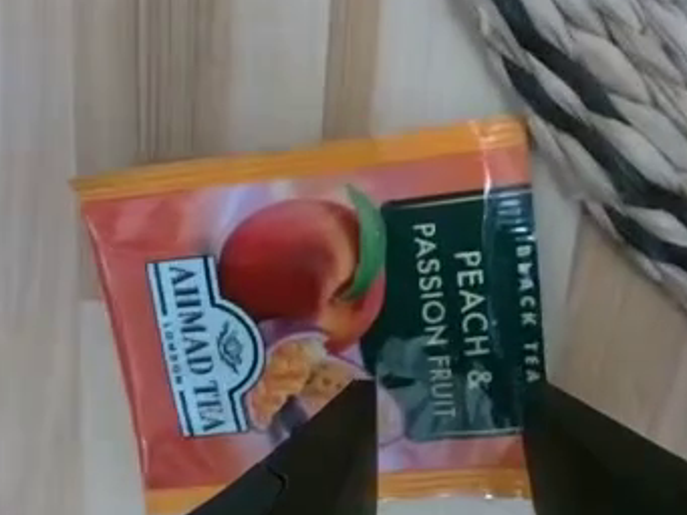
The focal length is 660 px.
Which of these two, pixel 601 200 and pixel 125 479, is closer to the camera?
pixel 601 200

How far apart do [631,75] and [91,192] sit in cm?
8.9

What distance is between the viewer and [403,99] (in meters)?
0.11

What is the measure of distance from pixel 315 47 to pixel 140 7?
2.9 centimetres

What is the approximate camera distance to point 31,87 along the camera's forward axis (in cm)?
11.6

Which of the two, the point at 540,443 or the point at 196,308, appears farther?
the point at 196,308

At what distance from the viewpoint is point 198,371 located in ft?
0.38

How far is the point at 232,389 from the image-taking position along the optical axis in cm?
11.5

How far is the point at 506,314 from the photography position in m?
0.10

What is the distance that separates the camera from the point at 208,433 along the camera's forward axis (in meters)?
0.12

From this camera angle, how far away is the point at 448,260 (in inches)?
4.15

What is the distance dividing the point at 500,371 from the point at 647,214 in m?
0.03

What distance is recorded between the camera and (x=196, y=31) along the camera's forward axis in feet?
0.36

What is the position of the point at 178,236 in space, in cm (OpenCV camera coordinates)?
(-2.7, -0.3, 11.2)

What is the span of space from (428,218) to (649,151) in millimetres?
36

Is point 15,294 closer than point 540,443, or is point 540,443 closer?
point 540,443

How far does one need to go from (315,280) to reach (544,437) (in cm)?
4.4

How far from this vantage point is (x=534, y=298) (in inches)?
4.10

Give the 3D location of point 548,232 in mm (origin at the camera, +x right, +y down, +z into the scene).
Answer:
(34, -4, 105)

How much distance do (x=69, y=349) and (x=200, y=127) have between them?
1.88 inches

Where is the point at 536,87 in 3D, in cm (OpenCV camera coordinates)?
(3.0, -2.6, 10.1)
